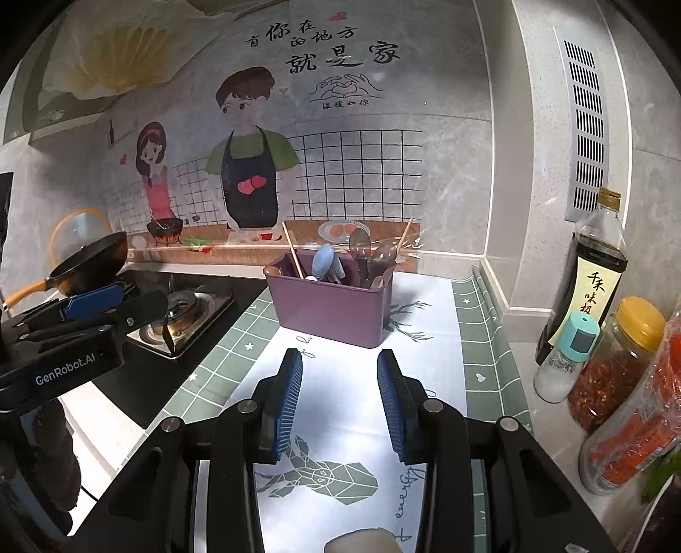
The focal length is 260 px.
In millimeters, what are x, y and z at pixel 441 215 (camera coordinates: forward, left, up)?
(494, -209, 150)

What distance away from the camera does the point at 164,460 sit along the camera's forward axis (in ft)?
0.162

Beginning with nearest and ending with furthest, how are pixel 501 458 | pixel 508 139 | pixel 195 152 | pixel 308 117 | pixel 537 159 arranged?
pixel 501 458 < pixel 537 159 < pixel 508 139 < pixel 308 117 < pixel 195 152

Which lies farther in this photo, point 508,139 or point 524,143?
point 508,139

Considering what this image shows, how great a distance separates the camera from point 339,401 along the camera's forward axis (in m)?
0.302

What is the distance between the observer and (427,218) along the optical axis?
0.506 meters

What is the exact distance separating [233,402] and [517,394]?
1.182 feet

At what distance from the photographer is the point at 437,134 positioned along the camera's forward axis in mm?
413

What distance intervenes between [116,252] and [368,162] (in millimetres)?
719

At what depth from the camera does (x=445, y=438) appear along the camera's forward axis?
6.0 centimetres

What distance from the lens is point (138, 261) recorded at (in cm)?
83.2

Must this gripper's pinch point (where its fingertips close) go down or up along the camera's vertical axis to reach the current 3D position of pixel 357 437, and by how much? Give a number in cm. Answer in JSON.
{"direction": "down", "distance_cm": 12.6}

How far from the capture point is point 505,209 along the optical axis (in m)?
0.368

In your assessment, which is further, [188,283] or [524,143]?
[188,283]

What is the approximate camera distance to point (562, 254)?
275 millimetres

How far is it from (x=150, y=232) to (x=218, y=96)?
554mm

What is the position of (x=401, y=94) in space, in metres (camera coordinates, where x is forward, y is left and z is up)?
(0.389, -0.118, 0.373)

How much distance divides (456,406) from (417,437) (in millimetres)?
258

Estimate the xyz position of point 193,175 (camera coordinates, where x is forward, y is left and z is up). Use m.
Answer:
(0.599, 0.406, 0.316)

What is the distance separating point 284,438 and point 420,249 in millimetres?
521

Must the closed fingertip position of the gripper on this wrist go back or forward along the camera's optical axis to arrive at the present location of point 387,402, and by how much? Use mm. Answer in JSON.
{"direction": "back", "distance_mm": 33}

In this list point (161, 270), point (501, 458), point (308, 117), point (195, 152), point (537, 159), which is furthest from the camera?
point (161, 270)

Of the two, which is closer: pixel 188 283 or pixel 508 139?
pixel 508 139

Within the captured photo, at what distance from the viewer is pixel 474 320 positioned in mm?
407

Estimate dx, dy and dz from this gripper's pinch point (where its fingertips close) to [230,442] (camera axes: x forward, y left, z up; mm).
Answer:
(-68, 32, -7)

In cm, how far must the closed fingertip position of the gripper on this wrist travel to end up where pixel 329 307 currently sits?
24.0

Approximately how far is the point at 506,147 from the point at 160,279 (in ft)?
2.988
